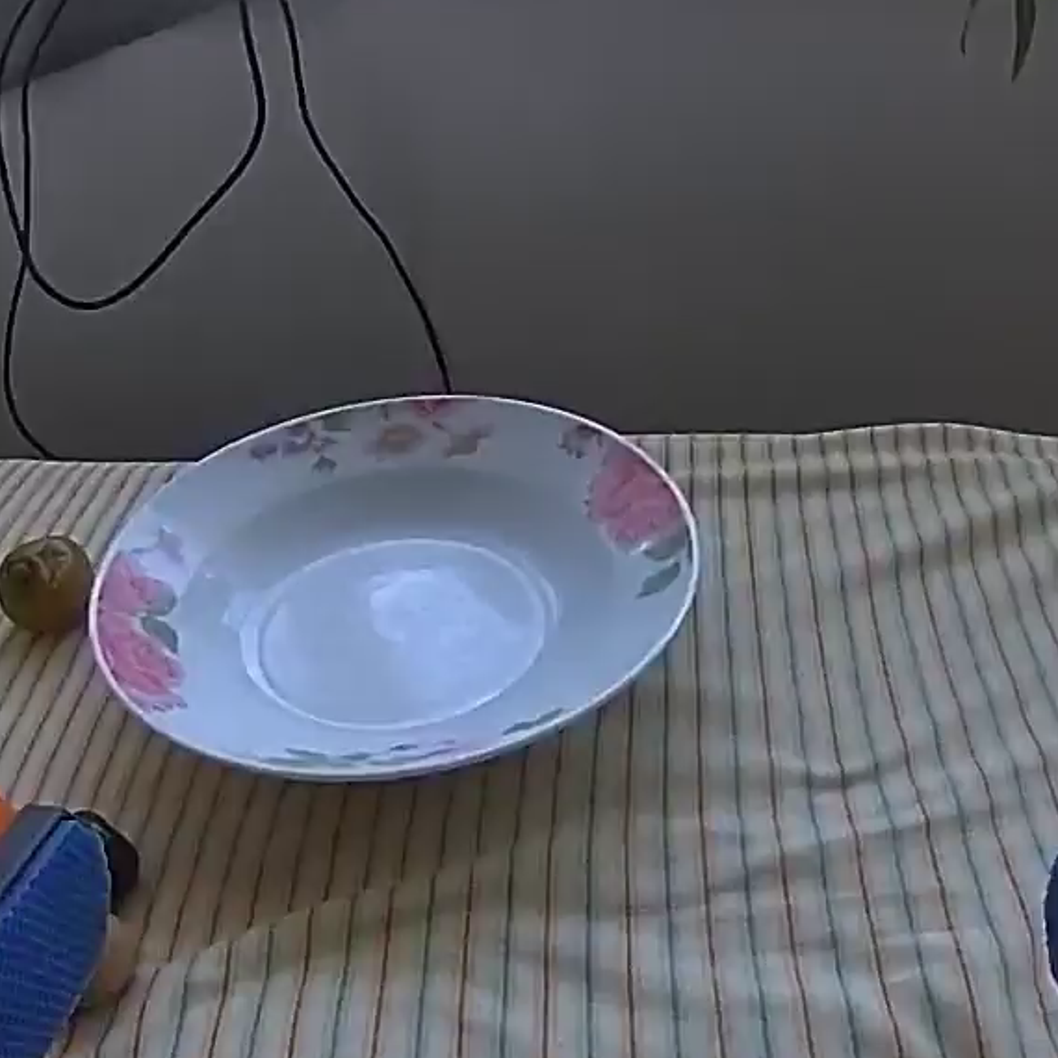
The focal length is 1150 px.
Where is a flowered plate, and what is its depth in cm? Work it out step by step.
Position in the image: (377, 591)
Edge pixels: (92, 622), (697, 555)
Span in pixels = sqrt((697 - 92)^2 + (622 - 555)^2) = 609 px
Real span: about 17.4 cm
Distance from the camera = focal length * real span / span in pixels = 1150 * 17.4 / 609 = 32.9 cm
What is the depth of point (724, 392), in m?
0.62
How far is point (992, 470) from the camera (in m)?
0.39
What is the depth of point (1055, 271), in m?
0.57
